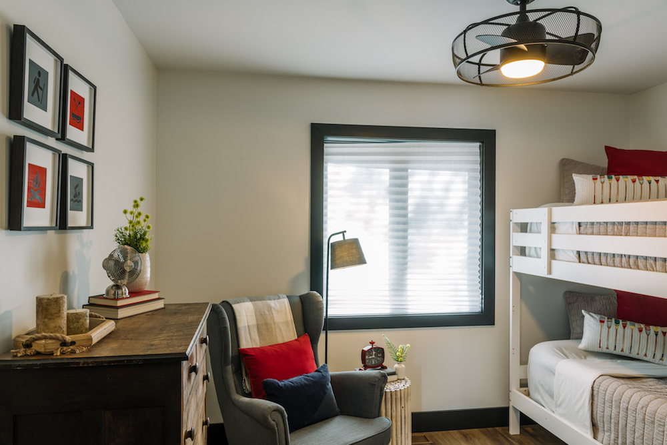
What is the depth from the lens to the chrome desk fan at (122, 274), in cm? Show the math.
Opposite edges: (122, 245), (122, 298)
Real span parallel to the image plane ≈ 19.8 cm
Apparent span = 298 - 245 = 53 px
Focal length ≈ 420 px
Depth = focal length * real span / apparent span = 420 * 19.8 / 53 = 156.9 cm
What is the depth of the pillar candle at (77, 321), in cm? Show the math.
Opposite edges: (77, 309), (77, 334)
Real span parallel to the image plane ≈ 7.6 cm
Apparent span = 334 - 309 = 25 px
Depth = focal length * real span / apparent span = 420 * 7.6 / 25 = 127.7 cm
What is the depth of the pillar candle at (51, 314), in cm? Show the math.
Opposite edges: (51, 294), (51, 333)
Real span parallel to the image plane ≈ 11.1 cm
Apparent span = 333 - 294 = 39 px
Depth = focal length * real span / apparent span = 420 * 11.1 / 39 = 119.5 cm
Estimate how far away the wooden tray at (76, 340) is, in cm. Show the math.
Opposite edges: (14, 346), (115, 325)
Real span parallel to the image plane ≈ 28.6 cm
Apparent span = sqrt((115 - 14)^2 + (346 - 325)^2) = 103 px
Depth = focal length * real span / apparent span = 420 * 28.6 / 103 = 116.6 cm
